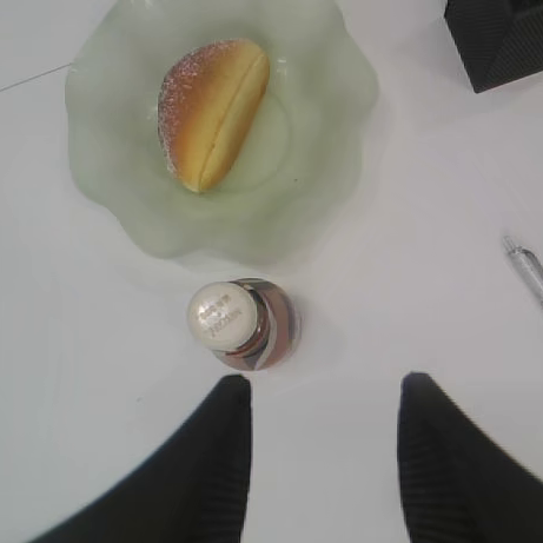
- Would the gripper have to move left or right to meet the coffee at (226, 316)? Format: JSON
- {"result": "left"}
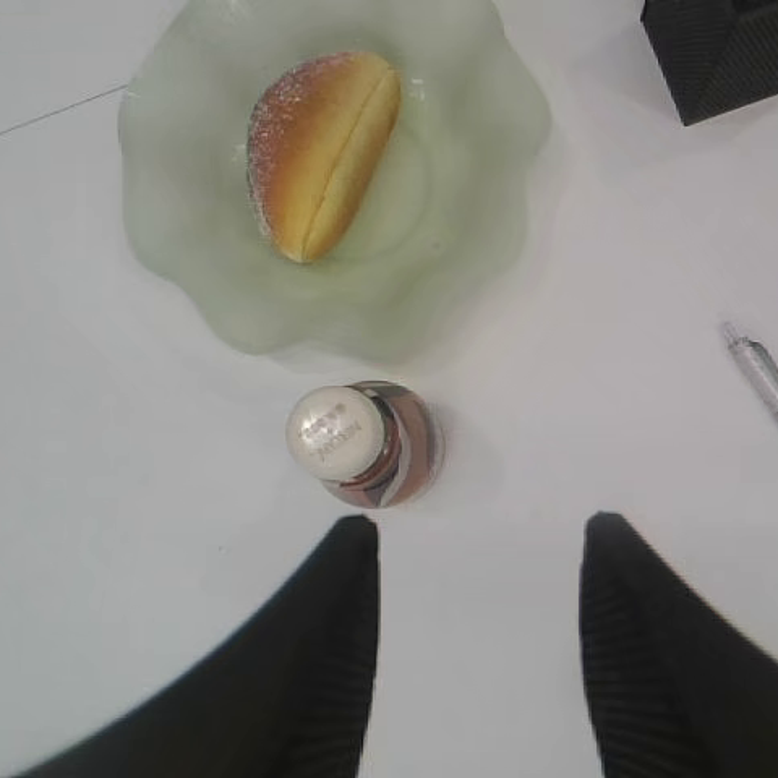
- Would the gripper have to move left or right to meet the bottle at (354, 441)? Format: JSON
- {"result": "left"}
